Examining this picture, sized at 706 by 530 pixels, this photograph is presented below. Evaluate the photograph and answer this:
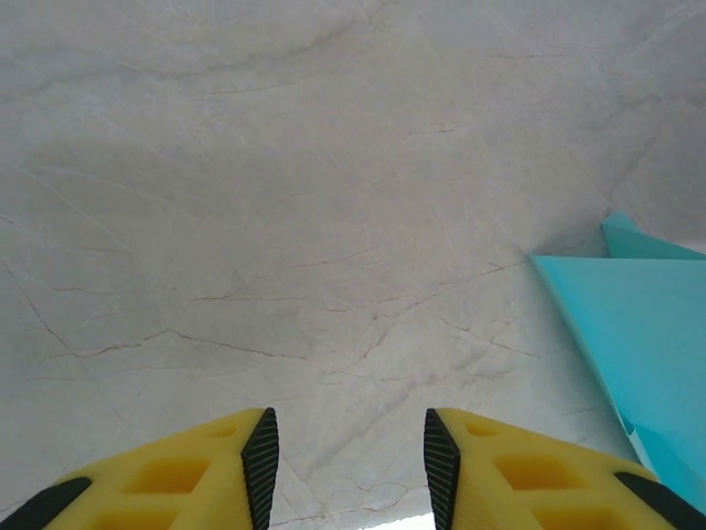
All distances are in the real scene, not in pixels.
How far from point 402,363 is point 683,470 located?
0.160 meters

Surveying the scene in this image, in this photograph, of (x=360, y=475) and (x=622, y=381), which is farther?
(x=622, y=381)

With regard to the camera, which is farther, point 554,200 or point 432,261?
point 554,200

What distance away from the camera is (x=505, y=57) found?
25.8 centimetres

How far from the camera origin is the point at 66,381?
0.549 ft

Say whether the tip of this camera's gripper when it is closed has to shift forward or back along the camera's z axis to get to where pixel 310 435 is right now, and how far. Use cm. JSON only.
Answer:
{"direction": "forward", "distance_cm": 9.7}

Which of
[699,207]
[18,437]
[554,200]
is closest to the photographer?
[18,437]

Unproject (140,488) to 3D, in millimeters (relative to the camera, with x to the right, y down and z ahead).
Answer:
(-31, 33, 64)

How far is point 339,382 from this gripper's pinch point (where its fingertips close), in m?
0.106

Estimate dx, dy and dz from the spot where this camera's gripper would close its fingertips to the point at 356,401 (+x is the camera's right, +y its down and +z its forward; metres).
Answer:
(0.004, 0.026, 0.105)

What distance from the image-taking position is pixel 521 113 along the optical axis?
0.833 feet

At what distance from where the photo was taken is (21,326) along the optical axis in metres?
0.166

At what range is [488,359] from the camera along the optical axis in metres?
0.220

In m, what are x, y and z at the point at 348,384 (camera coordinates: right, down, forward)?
(0.001, 0.054, 0.198)

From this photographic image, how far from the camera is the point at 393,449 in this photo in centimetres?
19.9

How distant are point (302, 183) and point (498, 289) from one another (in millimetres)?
115

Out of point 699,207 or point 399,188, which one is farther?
point 699,207

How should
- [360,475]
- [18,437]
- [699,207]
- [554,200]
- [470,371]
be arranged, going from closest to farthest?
[18,437]
[360,475]
[470,371]
[554,200]
[699,207]

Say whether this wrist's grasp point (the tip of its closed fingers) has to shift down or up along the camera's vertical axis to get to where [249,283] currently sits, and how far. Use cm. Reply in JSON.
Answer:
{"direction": "up", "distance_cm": 2.8}

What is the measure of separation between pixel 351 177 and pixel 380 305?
0.065 meters

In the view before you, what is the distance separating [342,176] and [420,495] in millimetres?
155

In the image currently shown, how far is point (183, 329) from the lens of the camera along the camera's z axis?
18.2 centimetres

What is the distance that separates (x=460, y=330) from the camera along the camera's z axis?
218 mm

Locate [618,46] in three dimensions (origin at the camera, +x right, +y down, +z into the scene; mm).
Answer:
(182, -147, 287)

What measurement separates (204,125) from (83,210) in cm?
6.4

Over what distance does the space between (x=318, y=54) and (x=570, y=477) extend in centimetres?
21.8

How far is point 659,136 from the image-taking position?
0.929 feet
